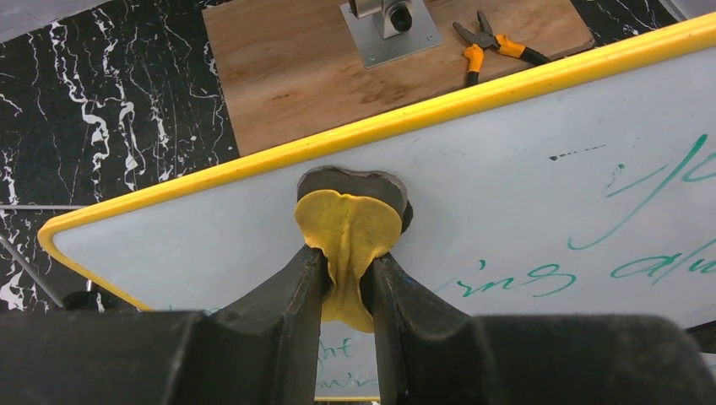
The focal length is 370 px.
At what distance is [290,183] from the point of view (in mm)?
132

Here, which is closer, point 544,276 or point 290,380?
point 290,380

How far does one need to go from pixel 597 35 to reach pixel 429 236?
0.458 metres

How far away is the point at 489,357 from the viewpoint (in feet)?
0.111

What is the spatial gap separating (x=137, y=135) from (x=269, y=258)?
37.6 centimetres

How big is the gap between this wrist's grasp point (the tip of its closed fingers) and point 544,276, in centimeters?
8.7

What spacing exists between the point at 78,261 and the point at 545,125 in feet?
0.704

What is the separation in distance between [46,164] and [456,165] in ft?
1.692

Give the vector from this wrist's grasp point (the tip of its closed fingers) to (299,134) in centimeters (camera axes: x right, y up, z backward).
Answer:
(-5.7, 9.9, -26.8)

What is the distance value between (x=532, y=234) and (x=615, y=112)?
0.173 feet

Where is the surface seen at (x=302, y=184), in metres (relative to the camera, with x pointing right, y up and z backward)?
(-0.017, 0.007, -0.124)

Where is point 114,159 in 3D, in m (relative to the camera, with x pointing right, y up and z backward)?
(-0.285, 0.056, -0.434)

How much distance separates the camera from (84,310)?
0.381 meters

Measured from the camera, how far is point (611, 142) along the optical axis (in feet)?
0.350

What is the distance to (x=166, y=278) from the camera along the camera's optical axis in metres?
0.182

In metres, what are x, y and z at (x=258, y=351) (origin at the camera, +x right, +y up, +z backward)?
(-0.013, -0.020, -0.049)

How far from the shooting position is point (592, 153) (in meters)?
0.110

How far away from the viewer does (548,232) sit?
13.6 centimetres

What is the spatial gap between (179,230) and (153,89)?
0.384 meters

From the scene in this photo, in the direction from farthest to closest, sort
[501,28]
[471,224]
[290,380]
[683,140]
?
[501,28] > [471,224] > [683,140] > [290,380]

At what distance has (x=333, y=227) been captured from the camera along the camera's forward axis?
0.396ft

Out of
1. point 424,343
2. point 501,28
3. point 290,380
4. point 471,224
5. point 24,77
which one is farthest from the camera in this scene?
point 24,77

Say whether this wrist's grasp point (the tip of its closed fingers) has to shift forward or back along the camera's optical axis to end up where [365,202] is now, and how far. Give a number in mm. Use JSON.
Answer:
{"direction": "back", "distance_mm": 33}

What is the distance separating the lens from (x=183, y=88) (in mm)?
456

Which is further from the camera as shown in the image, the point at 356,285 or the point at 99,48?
the point at 99,48

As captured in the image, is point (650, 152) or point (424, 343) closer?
point (424, 343)

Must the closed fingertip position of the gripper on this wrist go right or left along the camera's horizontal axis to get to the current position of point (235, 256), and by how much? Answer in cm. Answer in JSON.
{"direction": "left", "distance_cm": 5.0}
